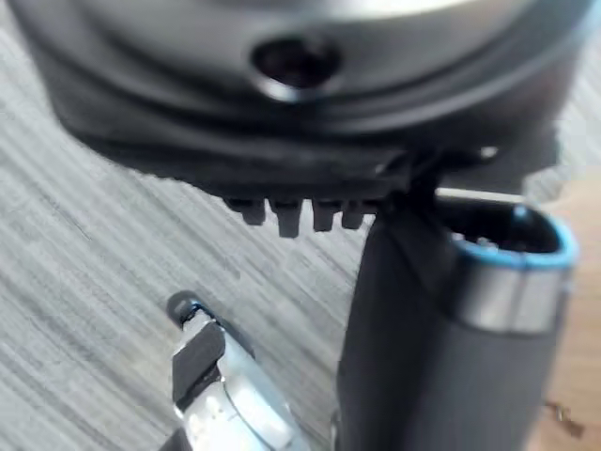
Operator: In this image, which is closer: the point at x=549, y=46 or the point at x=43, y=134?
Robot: the point at x=549, y=46
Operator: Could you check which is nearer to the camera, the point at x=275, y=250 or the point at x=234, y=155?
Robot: the point at x=234, y=155
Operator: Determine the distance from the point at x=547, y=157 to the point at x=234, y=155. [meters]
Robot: 0.056 m
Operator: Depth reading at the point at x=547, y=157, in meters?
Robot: 0.051 m
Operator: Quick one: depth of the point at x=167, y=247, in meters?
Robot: 0.503 m
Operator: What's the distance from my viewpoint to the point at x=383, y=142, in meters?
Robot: 0.044 m
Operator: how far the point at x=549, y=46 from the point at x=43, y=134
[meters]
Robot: 0.664 m
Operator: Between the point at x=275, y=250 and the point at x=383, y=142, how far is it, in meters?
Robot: 0.533 m
